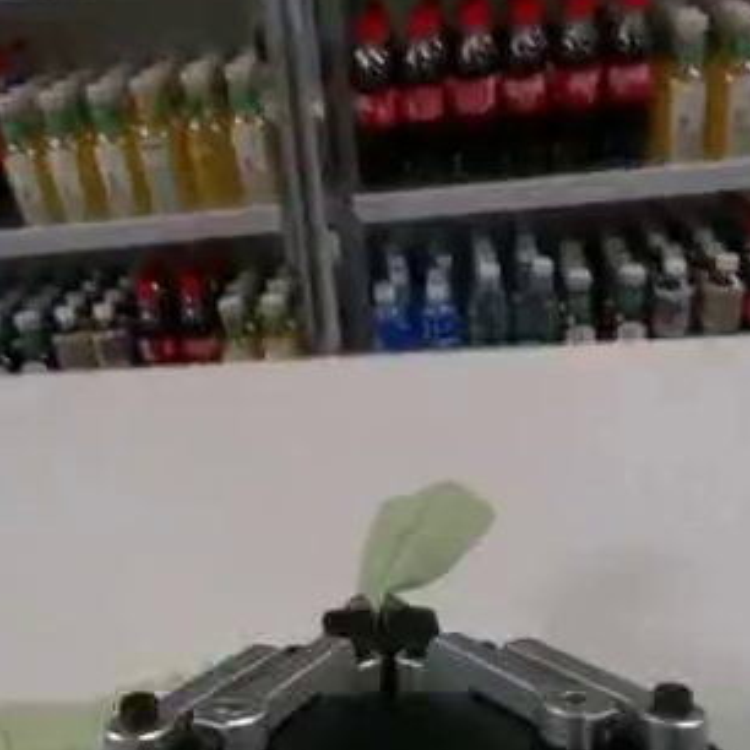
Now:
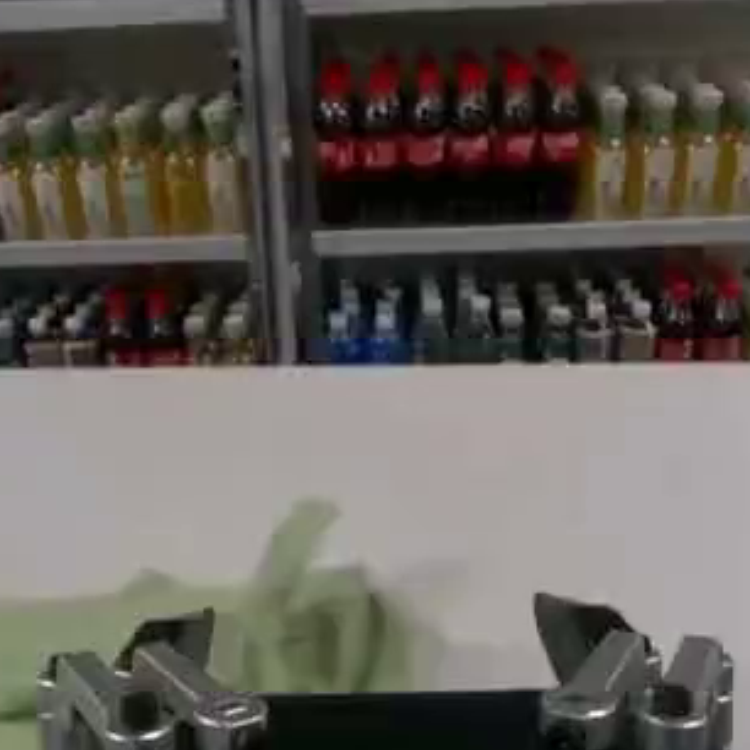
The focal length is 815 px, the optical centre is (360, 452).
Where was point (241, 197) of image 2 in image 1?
[273, 162]
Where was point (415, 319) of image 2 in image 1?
[470, 288]
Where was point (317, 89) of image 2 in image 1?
[351, 36]
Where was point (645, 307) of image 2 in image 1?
[731, 260]
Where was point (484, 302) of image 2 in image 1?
[546, 264]
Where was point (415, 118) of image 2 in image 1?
[462, 61]
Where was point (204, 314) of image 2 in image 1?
[240, 294]
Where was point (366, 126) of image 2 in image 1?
[407, 73]
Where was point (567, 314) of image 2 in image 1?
[641, 273]
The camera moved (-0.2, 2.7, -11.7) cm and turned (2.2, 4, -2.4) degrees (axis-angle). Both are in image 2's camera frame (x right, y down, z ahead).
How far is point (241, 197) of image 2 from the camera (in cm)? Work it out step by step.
Same point in image 1: (273, 162)
Lens distortion: small
Corrected for the turn = (273, 162) rotated by (-2.2, -4, 2.4) degrees = (228, 190)
Shift in x = 228 - 241 = -13 px
Pixels from centre = 228 - 360 = -132 px
Depth = (focal length * move right - pixels from centre * move ahead) / shift = (815 * (-0.2) - (-132) * (-11.7)) / (-13) = (-163 - 1544.4) / (-13) = -1707.4 / (-13) = 131.3 cm
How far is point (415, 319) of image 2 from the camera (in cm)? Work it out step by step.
Same point in image 1: (470, 288)
Lens distortion: small
Corrected for the turn = (470, 288) rotated by (-2.2, -4, 2.4) degrees = (418, 325)
Shift in y = 325 - 319 = 6 px, too small to triangulate
Estimated depth ≈ 144.9 cm
